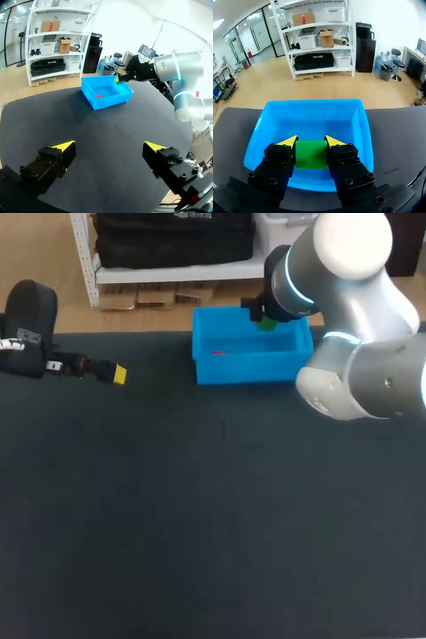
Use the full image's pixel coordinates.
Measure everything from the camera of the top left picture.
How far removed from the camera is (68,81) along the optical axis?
5.646 ft

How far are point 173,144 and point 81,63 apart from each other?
6.479ft

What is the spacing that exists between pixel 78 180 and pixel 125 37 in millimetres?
3016

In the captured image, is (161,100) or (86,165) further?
(161,100)

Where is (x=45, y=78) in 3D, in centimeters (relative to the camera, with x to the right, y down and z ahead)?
(-118.2, -54.5, 148.8)

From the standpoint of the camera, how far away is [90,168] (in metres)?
0.23

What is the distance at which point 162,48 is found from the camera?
2391mm

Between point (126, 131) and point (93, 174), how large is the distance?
0.714 feet

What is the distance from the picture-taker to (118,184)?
0.699ft

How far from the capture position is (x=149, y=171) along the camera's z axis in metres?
0.26

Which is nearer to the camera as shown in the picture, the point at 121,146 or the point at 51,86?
the point at 121,146

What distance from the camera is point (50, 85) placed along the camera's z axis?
147.7cm

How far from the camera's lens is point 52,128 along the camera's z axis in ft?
0.94

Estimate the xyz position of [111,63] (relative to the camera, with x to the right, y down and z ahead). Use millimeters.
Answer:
(130, -1138, 2298)

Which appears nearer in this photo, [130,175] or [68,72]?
[130,175]

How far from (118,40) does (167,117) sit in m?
2.49

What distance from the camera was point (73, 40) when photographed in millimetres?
1566
